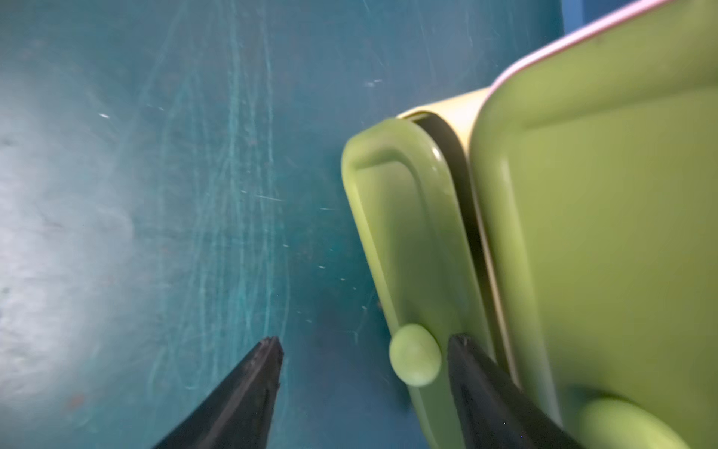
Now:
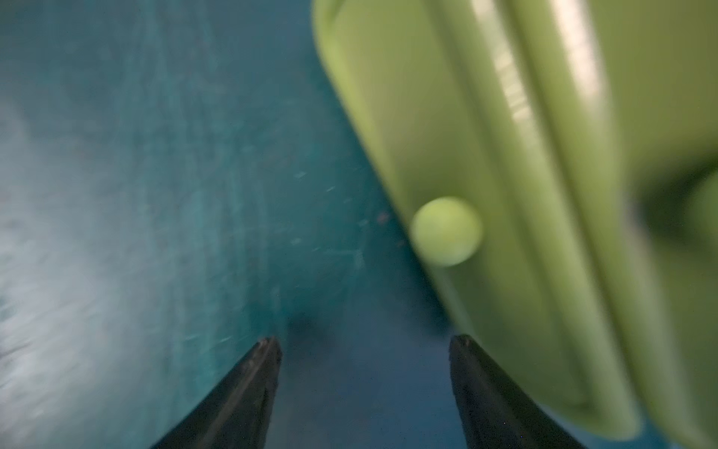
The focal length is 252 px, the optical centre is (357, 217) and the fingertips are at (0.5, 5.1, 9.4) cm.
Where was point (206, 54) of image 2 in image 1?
[267, 171]
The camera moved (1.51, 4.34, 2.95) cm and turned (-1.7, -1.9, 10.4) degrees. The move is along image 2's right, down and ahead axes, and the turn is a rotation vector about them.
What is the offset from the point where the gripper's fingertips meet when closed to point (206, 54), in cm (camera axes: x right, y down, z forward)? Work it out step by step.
Match in image 1: (267, 171)
Lens distortion: small
With the camera's turn undone = (267, 171) rotated by (1.7, 1.9, -10.4) degrees = (268, 180)
Parallax in y = 180 - 54 = 126 px
Pixels from centre = 180 - 217 = -37 px
Depth = (focal length * move down - pixels from centre * move ahead) / parallax = (252 * 4.34 - (-37) * 2.95) / 126 = (1093.68 - (-109.15)) / 126 = 1202.83 / 126 = 9.5 cm
Right of the camera ~ -5.7 cm
Down from the camera ~ -5.8 cm
Offset = (right, down, depth) - fingertips = (-5.7, -5.8, 9.5) - (0.5, 5.1, 9.4) = (-6.2, -10.9, 0.1) cm
Between the fingers? no
